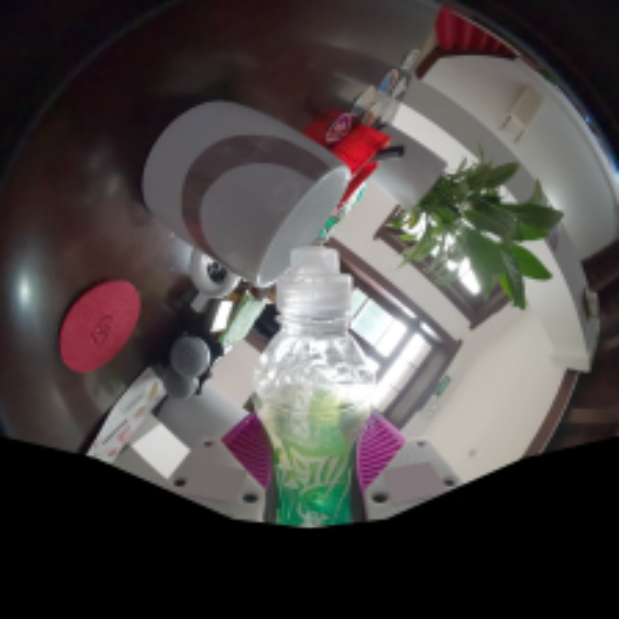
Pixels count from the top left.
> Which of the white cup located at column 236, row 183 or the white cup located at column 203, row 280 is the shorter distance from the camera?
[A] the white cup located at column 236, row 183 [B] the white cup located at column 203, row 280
A
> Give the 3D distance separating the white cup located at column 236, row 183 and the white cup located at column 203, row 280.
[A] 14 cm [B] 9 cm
B
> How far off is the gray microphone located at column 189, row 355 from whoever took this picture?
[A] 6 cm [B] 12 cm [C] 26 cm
C
